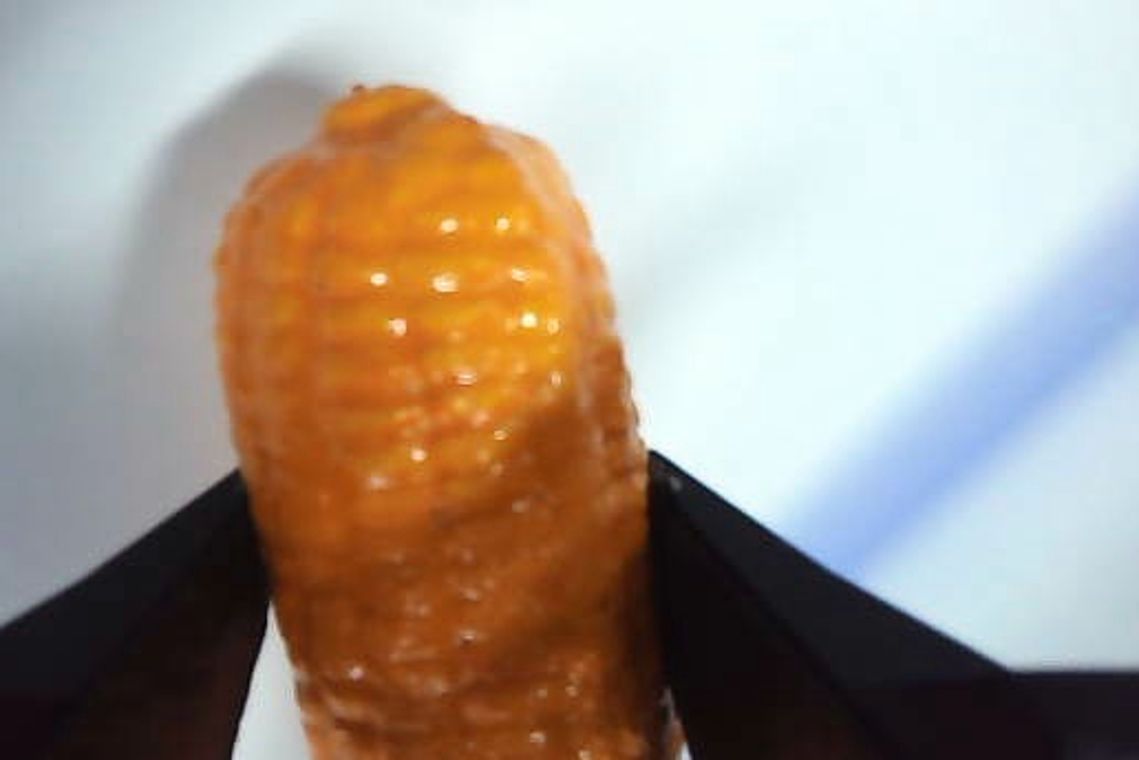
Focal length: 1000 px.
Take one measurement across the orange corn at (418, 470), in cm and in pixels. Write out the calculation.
Real size ~ 4.5 cm
Endpoints: (252, 507), (634, 424)
Size in the image = sqrt((634 - 252)**2 + (507 - 424)**2) = 391 px
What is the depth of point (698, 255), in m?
0.183
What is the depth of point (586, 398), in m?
0.108
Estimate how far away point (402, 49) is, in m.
0.162
